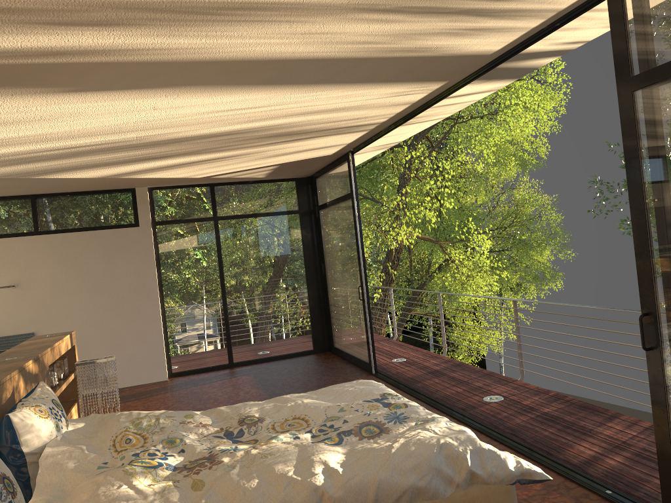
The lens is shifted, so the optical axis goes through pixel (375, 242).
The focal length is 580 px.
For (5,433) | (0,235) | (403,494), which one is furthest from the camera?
(0,235)

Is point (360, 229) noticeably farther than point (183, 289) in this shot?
No

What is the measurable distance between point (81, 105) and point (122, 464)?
1.50m

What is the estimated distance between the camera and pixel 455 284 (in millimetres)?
13047

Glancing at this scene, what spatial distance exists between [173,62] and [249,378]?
5.39 metres

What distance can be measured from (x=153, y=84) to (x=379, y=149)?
16.1 ft

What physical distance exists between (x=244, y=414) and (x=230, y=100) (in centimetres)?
163

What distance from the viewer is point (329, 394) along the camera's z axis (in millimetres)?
3405

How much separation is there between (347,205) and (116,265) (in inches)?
120

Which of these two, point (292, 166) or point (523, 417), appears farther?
point (292, 166)

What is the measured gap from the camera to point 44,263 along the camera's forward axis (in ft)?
22.9

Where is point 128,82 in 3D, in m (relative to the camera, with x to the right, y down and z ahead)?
(-0.95, -0.62, 2.23)

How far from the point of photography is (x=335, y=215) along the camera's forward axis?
7.22 meters

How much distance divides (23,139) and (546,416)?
381 cm

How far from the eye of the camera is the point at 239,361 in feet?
25.6

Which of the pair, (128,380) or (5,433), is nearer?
(5,433)

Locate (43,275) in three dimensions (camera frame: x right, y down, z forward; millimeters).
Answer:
(-3994, 391, 6957)

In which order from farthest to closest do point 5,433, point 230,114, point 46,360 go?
1. point 46,360
2. point 230,114
3. point 5,433

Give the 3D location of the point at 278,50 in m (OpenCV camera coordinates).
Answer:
(-0.39, -0.77, 2.32)

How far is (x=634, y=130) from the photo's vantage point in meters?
2.56

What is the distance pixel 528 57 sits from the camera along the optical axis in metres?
3.82

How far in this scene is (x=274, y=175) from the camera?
6876 mm

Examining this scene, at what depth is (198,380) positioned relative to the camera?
7.17 metres
